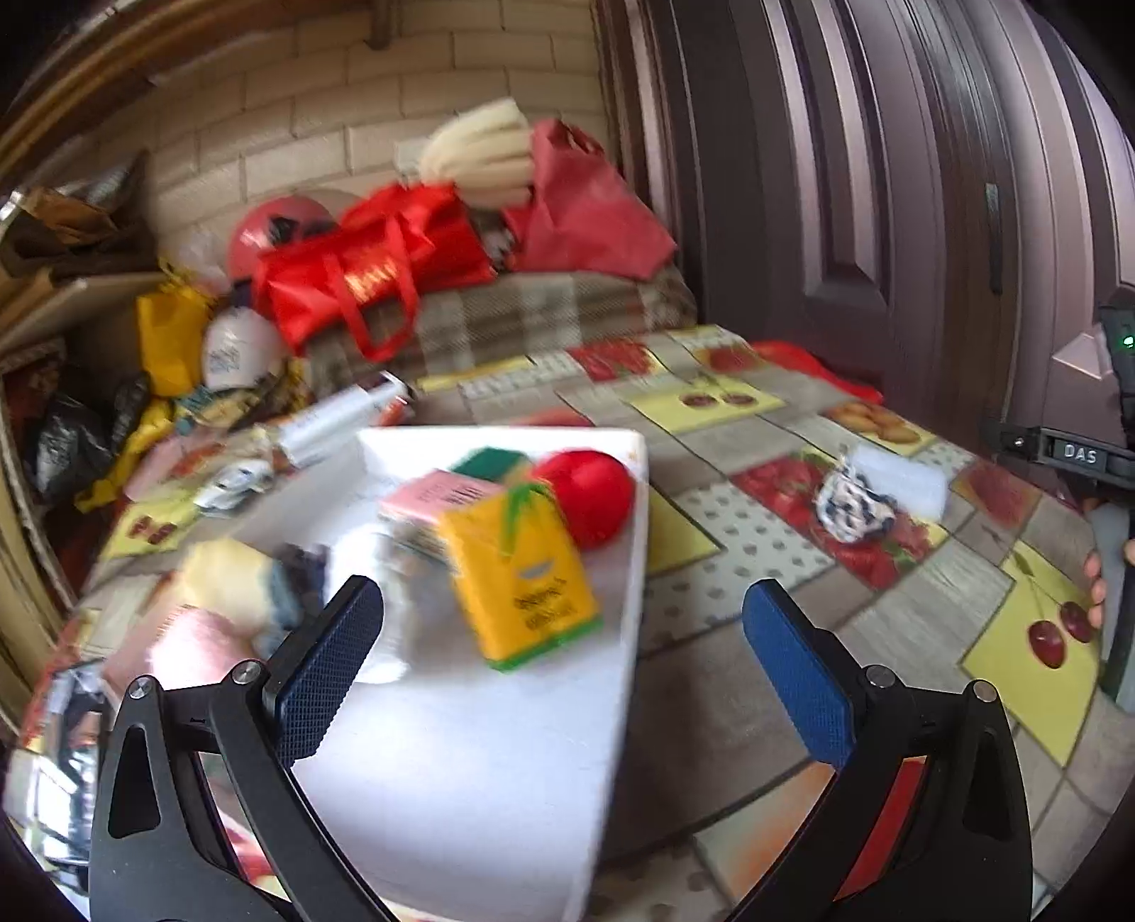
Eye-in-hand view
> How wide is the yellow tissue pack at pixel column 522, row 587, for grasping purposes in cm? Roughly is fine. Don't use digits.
Five centimetres.
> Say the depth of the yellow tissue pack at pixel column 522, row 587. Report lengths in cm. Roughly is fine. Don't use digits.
Seventeen centimetres.
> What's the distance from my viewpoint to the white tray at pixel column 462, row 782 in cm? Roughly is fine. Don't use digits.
Thirteen centimetres.
